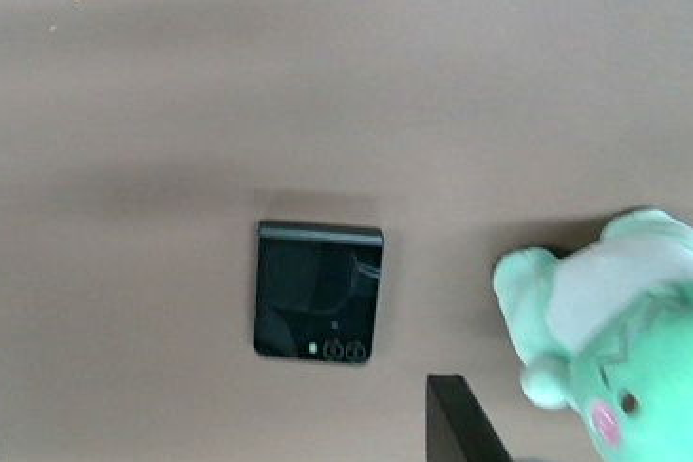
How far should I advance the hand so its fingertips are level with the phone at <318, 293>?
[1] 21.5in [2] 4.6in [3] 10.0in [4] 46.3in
[3] 10.0in
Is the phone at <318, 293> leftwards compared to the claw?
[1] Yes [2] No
[2] No
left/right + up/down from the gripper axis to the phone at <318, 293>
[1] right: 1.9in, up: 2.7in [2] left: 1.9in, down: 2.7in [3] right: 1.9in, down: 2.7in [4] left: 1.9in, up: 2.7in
[3] right: 1.9in, down: 2.7in
